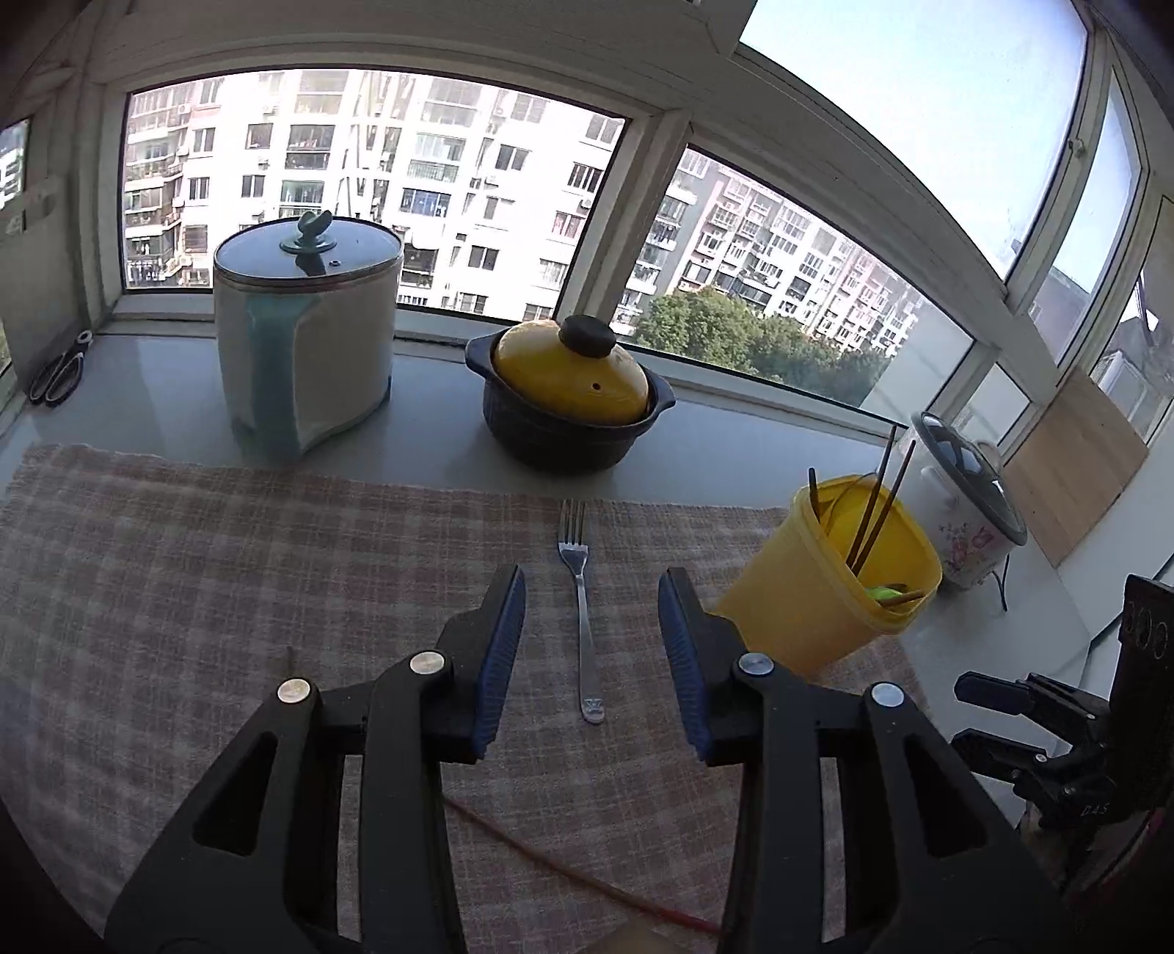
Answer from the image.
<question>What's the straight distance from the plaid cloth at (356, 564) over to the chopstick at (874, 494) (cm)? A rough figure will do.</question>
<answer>about 40 cm</answer>
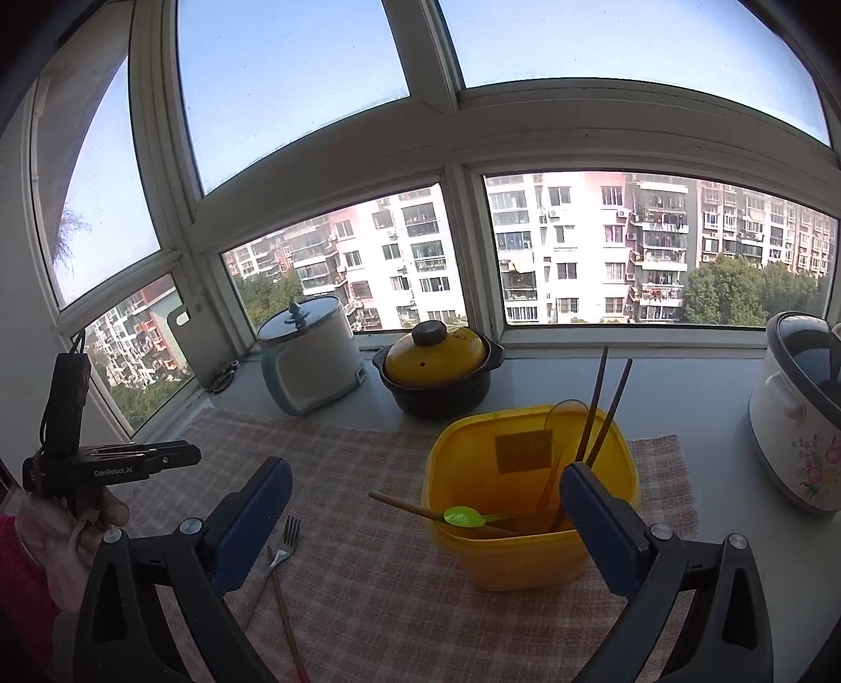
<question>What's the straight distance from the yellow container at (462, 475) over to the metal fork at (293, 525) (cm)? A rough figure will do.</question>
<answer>about 24 cm</answer>
